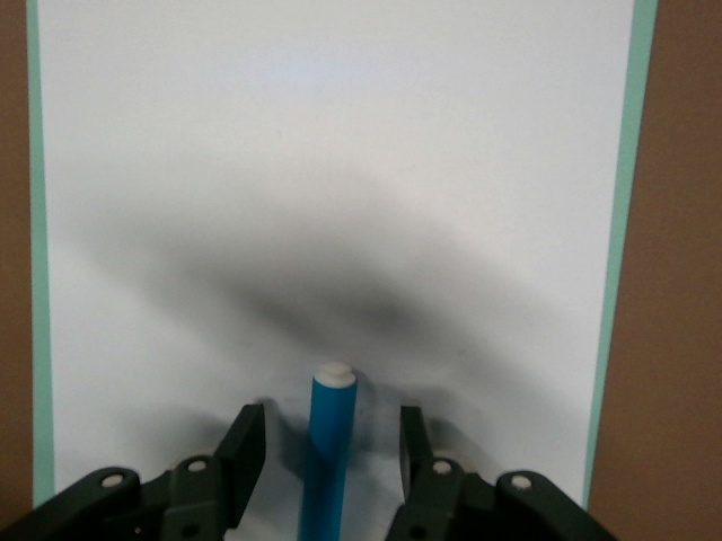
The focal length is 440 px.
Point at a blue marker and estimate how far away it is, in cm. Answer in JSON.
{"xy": [329, 452], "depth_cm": 15.9}
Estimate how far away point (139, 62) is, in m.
0.156
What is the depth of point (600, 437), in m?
0.171
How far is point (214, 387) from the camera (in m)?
0.169
